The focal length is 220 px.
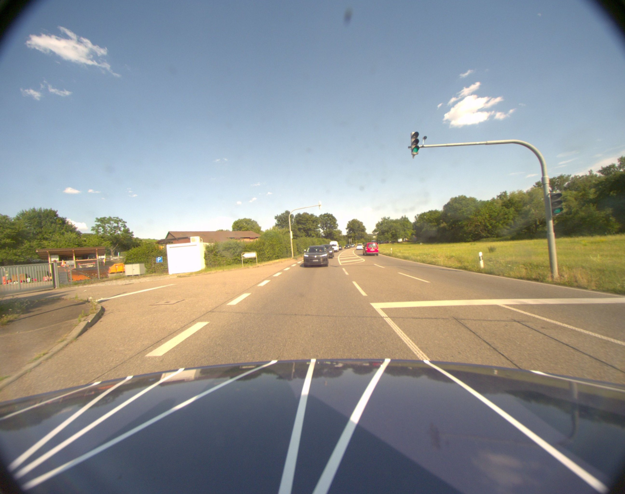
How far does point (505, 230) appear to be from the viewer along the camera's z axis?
6635 centimetres

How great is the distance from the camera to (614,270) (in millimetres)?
7807

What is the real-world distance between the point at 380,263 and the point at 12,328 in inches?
726

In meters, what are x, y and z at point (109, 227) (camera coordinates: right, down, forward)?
(-52.70, -5.65, 56.62)

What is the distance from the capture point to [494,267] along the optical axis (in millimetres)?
10987

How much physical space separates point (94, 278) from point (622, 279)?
99.3 ft

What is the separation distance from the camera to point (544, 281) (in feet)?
27.1

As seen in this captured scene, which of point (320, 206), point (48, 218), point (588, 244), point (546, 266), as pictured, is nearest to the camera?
point (546, 266)

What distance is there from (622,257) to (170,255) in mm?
29823

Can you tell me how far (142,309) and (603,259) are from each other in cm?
1881

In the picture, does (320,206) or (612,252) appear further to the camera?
(320,206)

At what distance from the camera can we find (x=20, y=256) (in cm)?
3729

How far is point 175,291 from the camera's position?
10349 millimetres

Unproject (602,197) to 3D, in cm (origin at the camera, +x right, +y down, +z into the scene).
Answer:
(5577, -994, 4231)

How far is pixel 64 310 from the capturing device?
717cm

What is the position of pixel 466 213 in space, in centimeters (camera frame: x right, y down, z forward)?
(4842, -1151, 6971)

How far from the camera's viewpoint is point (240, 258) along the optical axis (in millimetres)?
23362

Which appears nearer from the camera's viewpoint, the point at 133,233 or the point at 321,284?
the point at 321,284

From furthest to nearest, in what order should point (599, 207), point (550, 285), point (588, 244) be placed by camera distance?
point (599, 207)
point (588, 244)
point (550, 285)

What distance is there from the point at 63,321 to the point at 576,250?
23.3m

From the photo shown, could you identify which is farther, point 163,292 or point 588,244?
point 588,244

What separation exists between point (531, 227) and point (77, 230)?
108 m

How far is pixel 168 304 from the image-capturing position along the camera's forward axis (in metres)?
7.63
